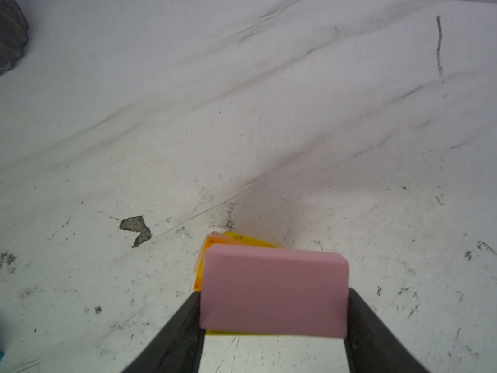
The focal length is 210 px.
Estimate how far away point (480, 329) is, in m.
0.20
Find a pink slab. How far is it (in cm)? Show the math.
Pixel: (269, 290)
Edges: (202, 286), (347, 296)
Apparent size = √((347 - 202)² + (296 - 286)²) = 145 px
Actual size ≈ 5.7 cm
Distance = focal length × actual size / apparent size = 210 × 5.7 / 145 = 8.3 cm
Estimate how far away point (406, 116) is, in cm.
22.4
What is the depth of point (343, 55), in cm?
23.3
